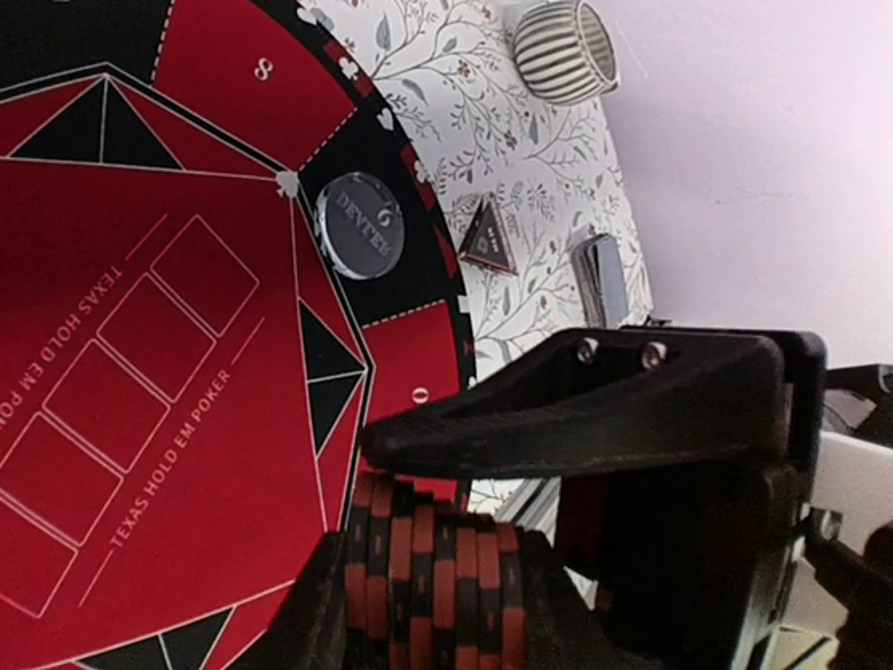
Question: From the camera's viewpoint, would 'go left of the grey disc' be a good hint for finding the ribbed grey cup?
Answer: no

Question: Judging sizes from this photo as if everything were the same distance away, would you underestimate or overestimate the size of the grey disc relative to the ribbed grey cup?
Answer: overestimate

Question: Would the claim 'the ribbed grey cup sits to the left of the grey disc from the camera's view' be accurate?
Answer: no

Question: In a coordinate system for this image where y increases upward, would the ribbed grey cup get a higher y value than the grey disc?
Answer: yes

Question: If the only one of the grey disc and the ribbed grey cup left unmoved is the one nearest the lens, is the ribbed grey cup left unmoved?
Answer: no

